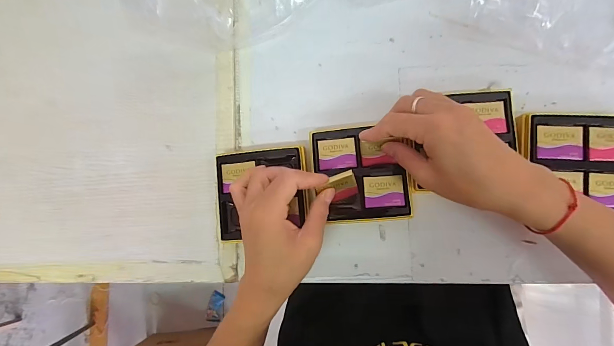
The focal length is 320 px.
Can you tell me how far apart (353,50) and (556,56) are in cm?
20.6

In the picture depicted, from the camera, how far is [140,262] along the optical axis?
38.3 centimetres

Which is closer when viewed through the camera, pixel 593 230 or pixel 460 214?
pixel 593 230

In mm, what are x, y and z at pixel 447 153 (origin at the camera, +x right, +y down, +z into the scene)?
(106, -15, 238)

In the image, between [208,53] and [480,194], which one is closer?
[480,194]

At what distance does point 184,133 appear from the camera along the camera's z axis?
38.8 centimetres

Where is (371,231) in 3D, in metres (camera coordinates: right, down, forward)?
(0.069, 0.063, 0.339)

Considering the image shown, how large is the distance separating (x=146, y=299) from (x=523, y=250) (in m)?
1.308

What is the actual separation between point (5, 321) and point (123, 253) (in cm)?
146.4

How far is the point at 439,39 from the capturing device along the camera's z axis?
13.61 inches

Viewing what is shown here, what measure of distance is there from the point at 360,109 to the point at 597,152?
22.1 centimetres

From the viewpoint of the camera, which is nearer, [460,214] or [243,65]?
[460,214]

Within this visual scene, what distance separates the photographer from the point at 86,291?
1.237 m

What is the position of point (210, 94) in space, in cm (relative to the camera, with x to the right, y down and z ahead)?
(-11.8, -9.5, 38.4)

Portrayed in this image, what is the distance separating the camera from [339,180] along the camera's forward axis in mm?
303

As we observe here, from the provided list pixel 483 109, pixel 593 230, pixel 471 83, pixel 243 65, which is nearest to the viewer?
pixel 593 230

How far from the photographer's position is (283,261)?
0.270 metres

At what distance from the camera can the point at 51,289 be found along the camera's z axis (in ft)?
4.306

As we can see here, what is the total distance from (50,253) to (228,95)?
0.315m

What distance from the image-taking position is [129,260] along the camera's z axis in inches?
15.14

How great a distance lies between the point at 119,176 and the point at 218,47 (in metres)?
0.204

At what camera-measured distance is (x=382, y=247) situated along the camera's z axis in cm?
33.6

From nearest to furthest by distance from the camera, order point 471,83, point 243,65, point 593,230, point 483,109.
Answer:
1. point 593,230
2. point 483,109
3. point 471,83
4. point 243,65
